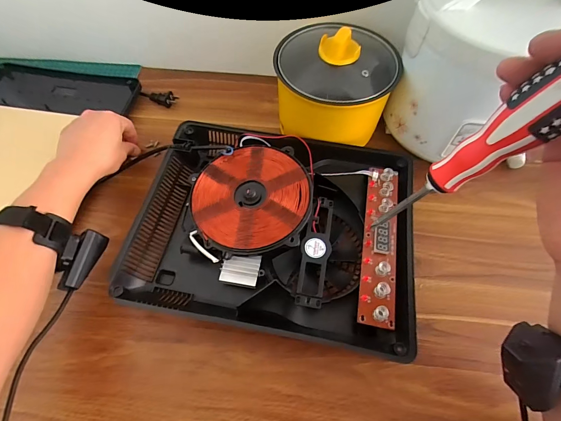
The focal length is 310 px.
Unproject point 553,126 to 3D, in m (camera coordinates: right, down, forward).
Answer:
(0.149, -0.046, 0.170)

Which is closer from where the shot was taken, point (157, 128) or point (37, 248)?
point (37, 248)

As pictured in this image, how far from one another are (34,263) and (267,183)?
0.856 ft

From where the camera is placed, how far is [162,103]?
0.56m

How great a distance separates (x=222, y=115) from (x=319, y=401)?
0.47m

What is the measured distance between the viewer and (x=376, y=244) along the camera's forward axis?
0.37 meters

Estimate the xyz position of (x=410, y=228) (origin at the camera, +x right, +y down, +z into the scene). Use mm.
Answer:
(160, 22, 384)

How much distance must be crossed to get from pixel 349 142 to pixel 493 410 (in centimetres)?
38.1

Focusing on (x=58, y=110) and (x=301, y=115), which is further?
(x=58, y=110)

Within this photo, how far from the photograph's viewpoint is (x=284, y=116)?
1.641ft

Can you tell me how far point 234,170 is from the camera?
1.395ft

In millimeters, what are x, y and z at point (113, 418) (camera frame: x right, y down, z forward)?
(-176, 221, 330)

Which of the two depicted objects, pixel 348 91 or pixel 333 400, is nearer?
pixel 333 400

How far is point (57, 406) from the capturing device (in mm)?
335

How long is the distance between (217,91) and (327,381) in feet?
1.68

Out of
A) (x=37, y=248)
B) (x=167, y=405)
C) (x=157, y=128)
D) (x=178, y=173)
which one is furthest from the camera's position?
(x=157, y=128)

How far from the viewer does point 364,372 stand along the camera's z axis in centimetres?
34.9

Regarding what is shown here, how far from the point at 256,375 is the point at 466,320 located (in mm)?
250

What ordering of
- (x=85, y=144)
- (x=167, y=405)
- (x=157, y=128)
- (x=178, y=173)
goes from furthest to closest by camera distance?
(x=157, y=128) > (x=178, y=173) > (x=85, y=144) > (x=167, y=405)

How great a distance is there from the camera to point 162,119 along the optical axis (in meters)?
0.55

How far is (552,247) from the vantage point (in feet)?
0.69

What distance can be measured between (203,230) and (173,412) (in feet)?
0.65

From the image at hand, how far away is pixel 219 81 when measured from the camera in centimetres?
60.0
